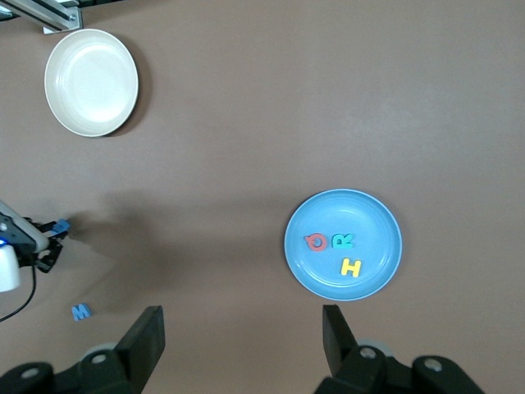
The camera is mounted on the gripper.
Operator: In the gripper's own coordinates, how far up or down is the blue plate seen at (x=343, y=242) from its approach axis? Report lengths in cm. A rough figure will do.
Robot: Down: 6 cm
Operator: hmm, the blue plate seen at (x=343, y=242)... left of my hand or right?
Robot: Right
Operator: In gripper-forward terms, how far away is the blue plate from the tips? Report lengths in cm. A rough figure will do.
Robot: 39 cm
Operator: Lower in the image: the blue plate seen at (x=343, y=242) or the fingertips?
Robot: The fingertips
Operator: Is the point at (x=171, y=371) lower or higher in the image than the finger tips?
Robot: Lower
